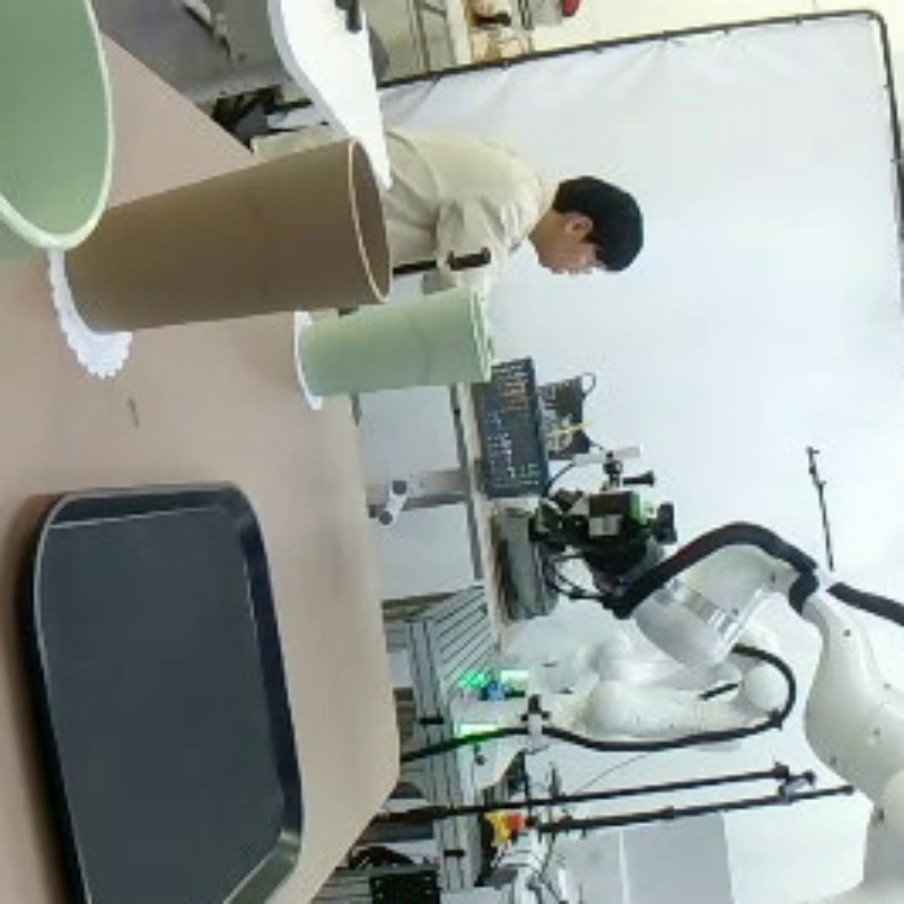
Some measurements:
Prompt: Could you estimate how far the pale green cup at (428, 336) is from the camera?
Response: approximately 1.047 m

Prompt: How wide does the brown cup at (279, 235) measure?
Response: approximately 0.071 m

Prompt: What is the maximum extent of the brown cup at (279, 235)?
Response: approximately 0.166 m

Prompt: The brown cup at (279, 235) and the pale green cup at (428, 336): distance?
Response: approximately 0.463 m

